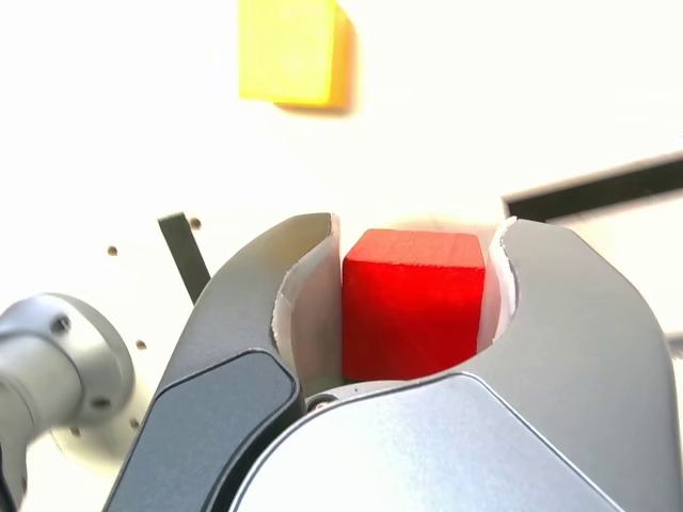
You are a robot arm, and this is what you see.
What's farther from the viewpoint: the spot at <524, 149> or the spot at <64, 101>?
The spot at <64, 101>.

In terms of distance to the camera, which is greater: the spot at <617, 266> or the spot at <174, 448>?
The spot at <617, 266>.

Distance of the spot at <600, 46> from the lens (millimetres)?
176 mm.

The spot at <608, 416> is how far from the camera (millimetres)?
56 mm.

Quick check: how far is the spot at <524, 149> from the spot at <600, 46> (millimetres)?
50 mm.

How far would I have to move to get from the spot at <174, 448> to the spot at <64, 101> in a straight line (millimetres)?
253 mm.

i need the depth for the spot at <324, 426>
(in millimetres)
58 mm.

